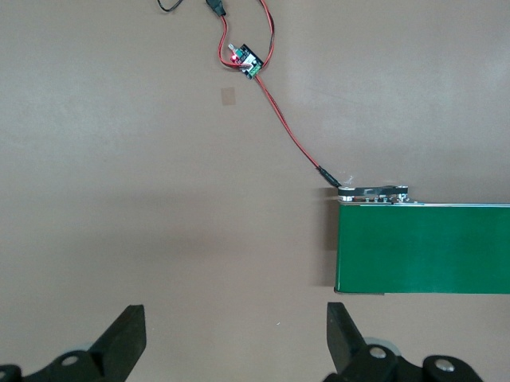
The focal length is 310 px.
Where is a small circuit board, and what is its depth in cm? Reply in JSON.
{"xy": [243, 56], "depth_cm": 51.5}
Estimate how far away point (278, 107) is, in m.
0.535
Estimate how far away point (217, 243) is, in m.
0.578
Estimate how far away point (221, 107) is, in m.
0.539
